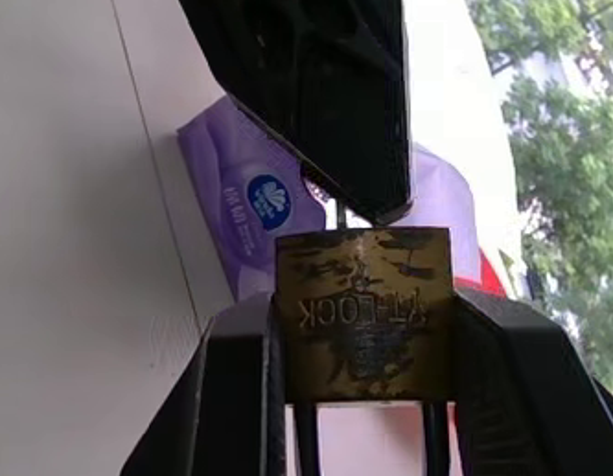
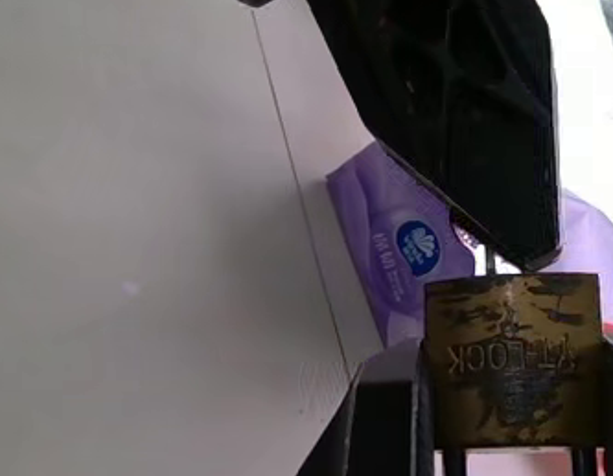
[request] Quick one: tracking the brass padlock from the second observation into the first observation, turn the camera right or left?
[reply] Left
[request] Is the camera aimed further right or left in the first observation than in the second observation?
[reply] Right
